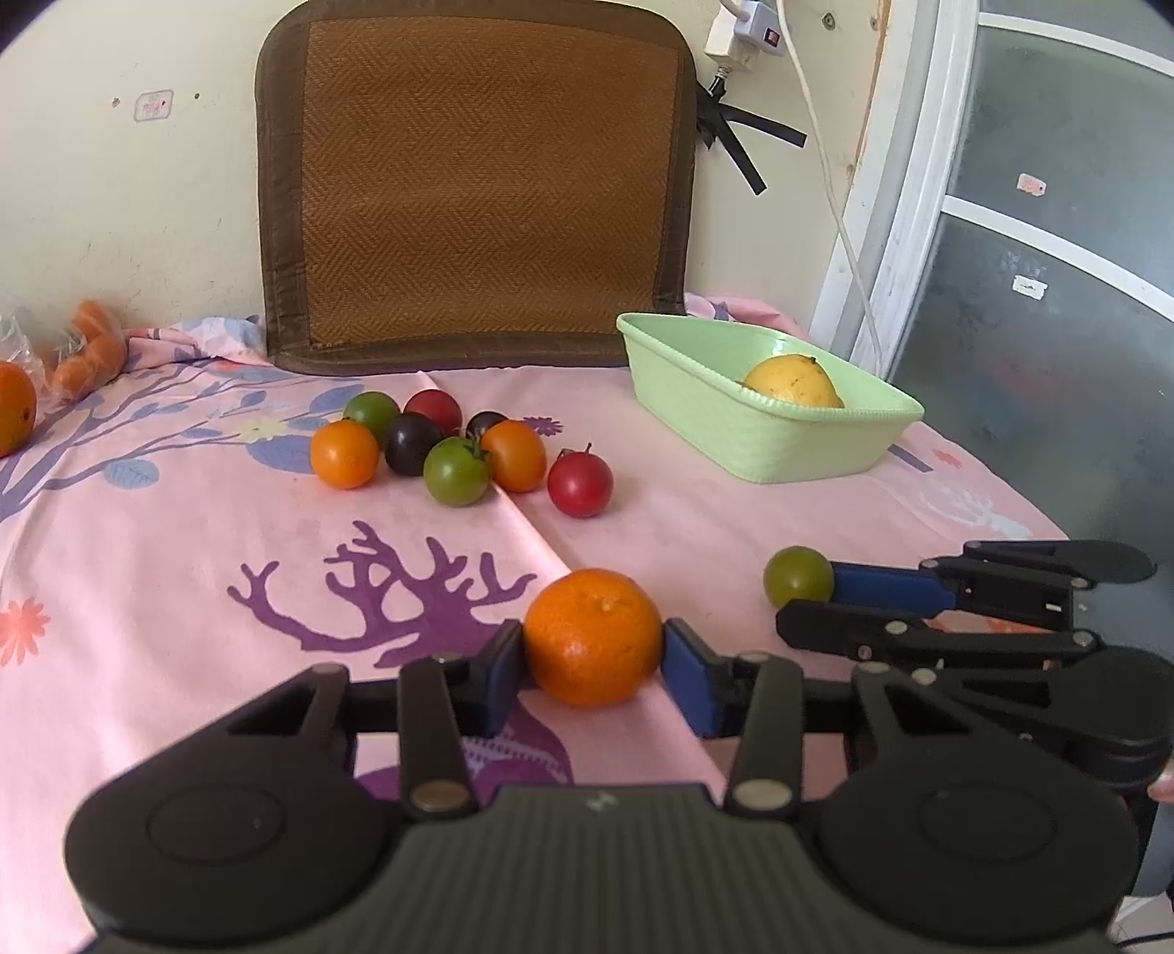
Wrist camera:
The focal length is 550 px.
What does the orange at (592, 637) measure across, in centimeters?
approximately 3.8cm
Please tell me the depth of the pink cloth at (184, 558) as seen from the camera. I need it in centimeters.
approximately 16.3cm
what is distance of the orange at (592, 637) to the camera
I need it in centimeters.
approximately 13.9cm
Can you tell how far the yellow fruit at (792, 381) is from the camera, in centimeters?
approximately 30.1cm
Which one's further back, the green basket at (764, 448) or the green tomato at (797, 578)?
the green basket
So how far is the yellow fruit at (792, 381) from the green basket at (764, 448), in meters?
approximately 0.057m
